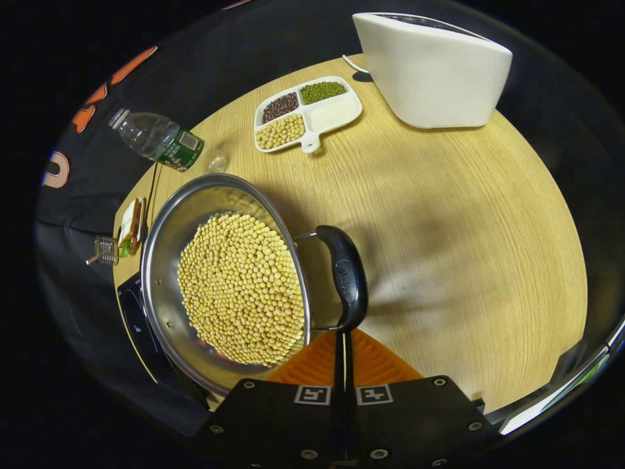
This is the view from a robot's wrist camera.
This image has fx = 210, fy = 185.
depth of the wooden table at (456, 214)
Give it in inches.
5.9 inches

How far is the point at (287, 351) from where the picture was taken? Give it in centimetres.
18.0 centimetres

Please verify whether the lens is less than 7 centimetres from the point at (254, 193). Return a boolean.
False

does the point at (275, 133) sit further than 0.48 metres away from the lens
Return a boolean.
False

